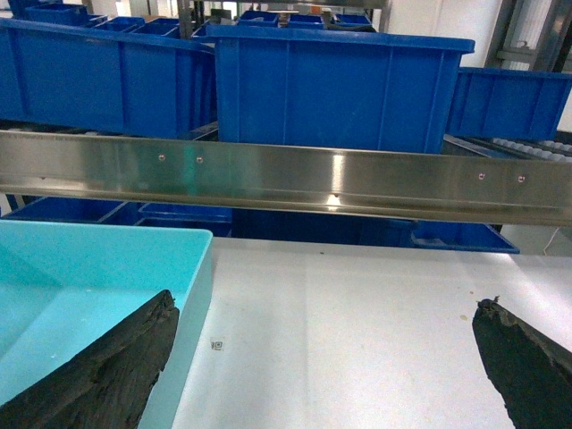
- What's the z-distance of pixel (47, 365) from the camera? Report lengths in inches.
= 15.0
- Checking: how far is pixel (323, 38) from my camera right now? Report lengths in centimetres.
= 46.1
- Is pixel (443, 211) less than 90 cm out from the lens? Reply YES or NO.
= YES
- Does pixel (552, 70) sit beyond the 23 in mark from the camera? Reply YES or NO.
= YES
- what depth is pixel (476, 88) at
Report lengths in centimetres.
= 90.7
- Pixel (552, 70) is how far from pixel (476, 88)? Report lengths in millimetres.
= 745
